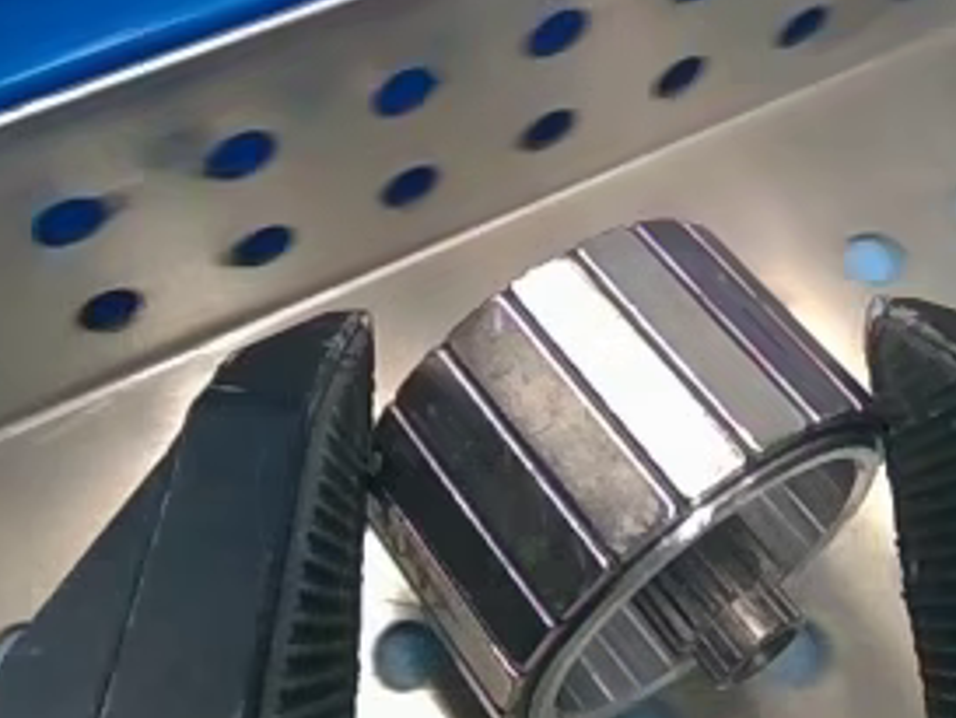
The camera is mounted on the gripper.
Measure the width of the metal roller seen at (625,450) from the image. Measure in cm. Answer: approx. 3.2 centimetres
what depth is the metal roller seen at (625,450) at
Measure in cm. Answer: approx. 8.9 centimetres
